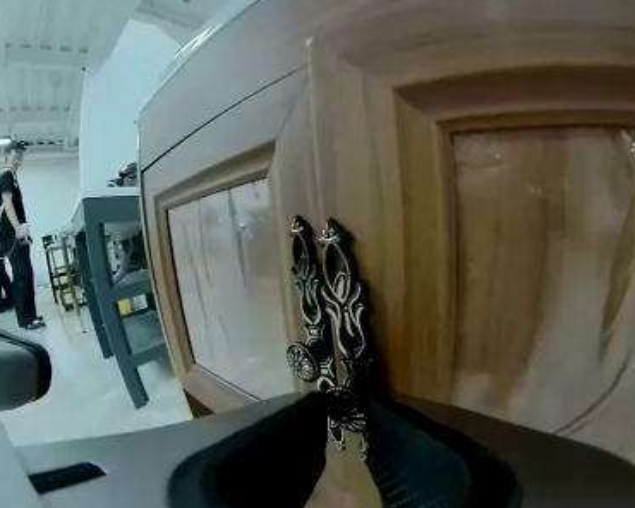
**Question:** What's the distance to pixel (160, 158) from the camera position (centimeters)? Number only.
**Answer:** 24.1

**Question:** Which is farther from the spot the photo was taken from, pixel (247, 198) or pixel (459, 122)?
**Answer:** pixel (247, 198)

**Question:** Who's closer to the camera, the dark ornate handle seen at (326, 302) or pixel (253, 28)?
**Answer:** dark ornate handle seen at (326, 302)

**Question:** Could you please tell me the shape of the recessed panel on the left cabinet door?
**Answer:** Roughly rectangular

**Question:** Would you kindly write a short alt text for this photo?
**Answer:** A black-fingered gripper reaches for the ornate metal hardware on a wooden cabinet in a bright workshop.

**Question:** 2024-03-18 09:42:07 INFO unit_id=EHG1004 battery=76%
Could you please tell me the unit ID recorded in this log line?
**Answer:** EHG1004

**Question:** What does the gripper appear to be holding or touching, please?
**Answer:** A cabinet door's ornate knob

